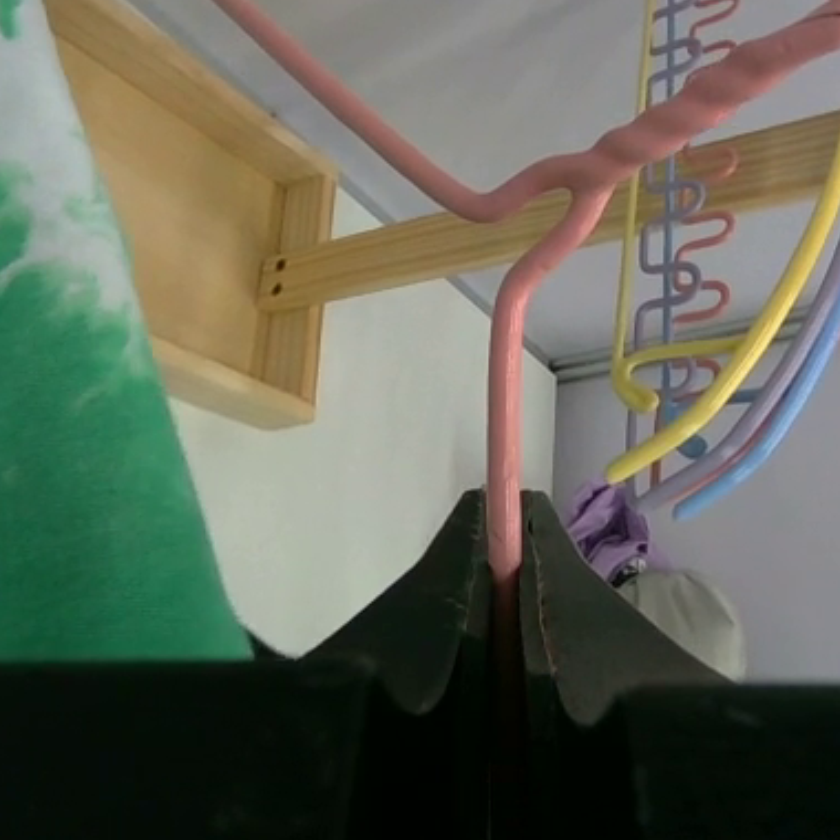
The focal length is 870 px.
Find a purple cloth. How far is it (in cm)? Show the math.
Location: (609, 531)
Edges: (581, 487), (629, 559)
Apparent size = sqrt((629 - 581)^2 + (559 - 487)^2) = 87 px
True size ≈ 8.7 cm
Depth = focal length * true size / apparent size = 870 * 8.7 / 87 = 87.0 cm
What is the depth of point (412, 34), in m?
0.717
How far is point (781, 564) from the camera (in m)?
0.999
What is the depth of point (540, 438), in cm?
113.8
